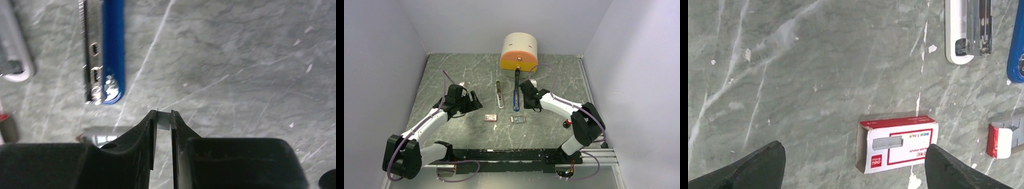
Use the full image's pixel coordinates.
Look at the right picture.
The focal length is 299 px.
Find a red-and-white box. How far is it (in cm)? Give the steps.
Location: (898, 143)
Opposite edges: (894, 118), (899, 167)
Size in pixels = sqrt((899 - 894)^2 + (167 - 118)^2) = 49 px
Real size: about 4.0 cm
Depth = focal length * real size / size in pixels = 299 * 4.0 / 49 = 24.4 cm
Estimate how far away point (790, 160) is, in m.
0.213
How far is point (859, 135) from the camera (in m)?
0.236
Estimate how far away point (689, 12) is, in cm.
16.1
